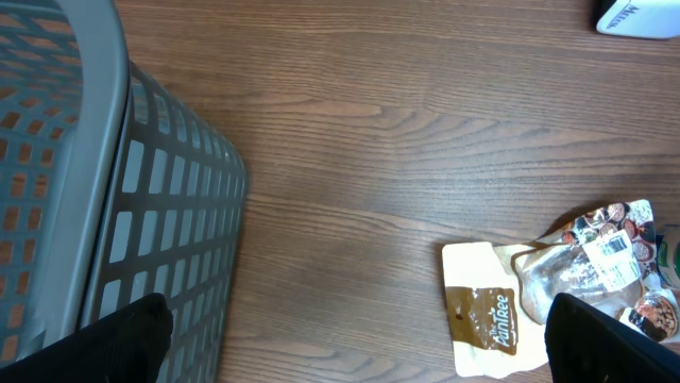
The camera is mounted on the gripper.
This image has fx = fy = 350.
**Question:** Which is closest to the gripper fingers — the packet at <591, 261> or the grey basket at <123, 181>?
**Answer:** the grey basket

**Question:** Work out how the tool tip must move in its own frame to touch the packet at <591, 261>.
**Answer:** right 24.4 cm, then down 13.4 cm, then forward 20.0 cm

